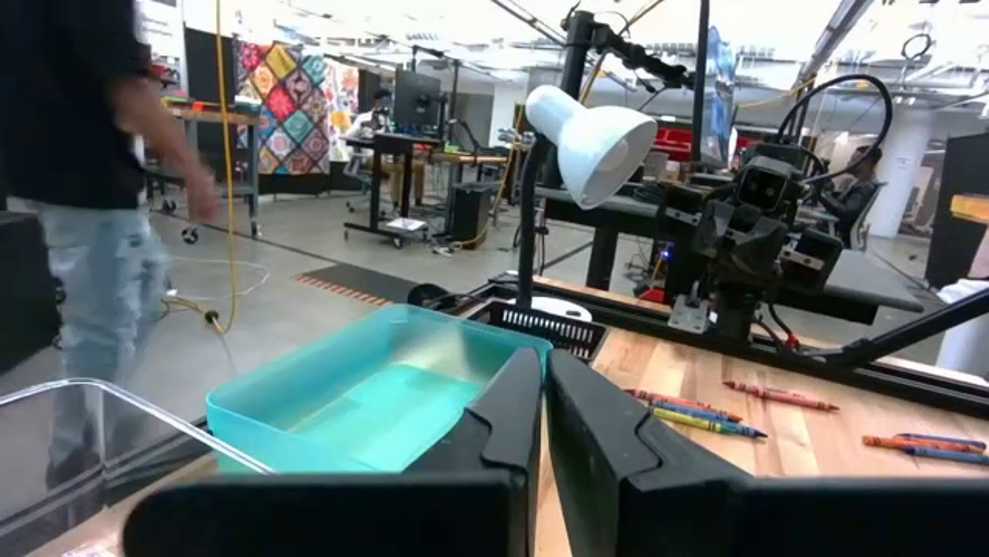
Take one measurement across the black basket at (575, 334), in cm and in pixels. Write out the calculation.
Actual size ≈ 15.6 cm
Opposite edges: (476, 313), (600, 345)
Size in pixels = √((600 − 476)² + (345 − 313)²) = 128 px
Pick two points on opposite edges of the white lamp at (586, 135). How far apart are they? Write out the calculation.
Actual size ≈ 9.7 cm
Opposite edges: (557, 152), (632, 110)
Size in pixels = √((632 − 557)² + (152 − 110)²) = 86 px
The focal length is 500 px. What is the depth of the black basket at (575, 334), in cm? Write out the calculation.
Distance from the camera = focal length × actual size ÷ size in pixels = 500 × 15.6 ÷ 128 = 60.9 cm
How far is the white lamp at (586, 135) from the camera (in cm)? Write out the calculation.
Distance from the camera = focal length × actual size ÷ size in pixels = 500 × 9.7 ÷ 86 = 56.4 cm
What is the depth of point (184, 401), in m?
1.936
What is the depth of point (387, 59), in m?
5.690
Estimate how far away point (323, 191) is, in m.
6.234
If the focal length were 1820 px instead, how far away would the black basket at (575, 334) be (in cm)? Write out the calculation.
Distance from the camera = focal length × actual size ÷ size in pixels = 1820 × 15.6 ÷ 128 = 221.8 cm
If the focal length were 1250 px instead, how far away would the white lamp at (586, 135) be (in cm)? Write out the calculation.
Distance from the camera = focal length × actual size ÷ size in pixels = 1250 × 9.7 ÷ 86 = 141.0 cm
